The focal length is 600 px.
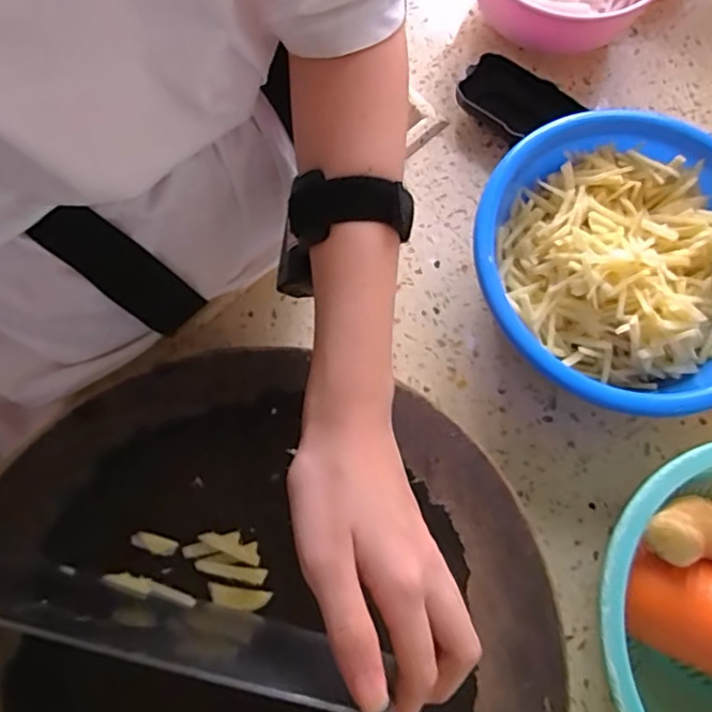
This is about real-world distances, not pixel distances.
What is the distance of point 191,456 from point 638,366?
0.910 feet

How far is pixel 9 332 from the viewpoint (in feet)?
1.155

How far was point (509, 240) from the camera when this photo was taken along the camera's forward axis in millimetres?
410

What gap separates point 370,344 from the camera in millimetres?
279

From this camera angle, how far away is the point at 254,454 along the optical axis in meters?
0.361

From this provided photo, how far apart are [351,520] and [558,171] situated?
27.8cm

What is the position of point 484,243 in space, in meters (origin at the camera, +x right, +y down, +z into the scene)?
(0.080, -0.071, 0.364)

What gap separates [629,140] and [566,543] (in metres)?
0.269

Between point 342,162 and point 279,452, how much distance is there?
17.3 centimetres

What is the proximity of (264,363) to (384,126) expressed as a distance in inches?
6.46

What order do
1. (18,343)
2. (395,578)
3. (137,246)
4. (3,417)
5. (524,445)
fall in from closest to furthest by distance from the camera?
(395,578) < (137,246) < (18,343) < (524,445) < (3,417)

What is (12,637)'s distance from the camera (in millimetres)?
344

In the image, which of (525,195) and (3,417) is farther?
(3,417)

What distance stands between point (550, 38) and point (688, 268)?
0.197 m

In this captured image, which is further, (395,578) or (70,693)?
(70,693)

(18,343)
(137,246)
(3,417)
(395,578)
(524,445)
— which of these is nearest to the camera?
(395,578)

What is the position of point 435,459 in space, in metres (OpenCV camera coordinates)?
(0.047, 0.058, 0.361)

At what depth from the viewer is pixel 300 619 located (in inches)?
13.24

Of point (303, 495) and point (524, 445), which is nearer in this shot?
point (303, 495)

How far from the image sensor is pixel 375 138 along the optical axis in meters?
0.275

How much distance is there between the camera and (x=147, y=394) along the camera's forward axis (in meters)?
0.368

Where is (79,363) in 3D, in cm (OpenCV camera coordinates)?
(-17.2, 0.2, 38.4)

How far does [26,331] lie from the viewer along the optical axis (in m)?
0.351
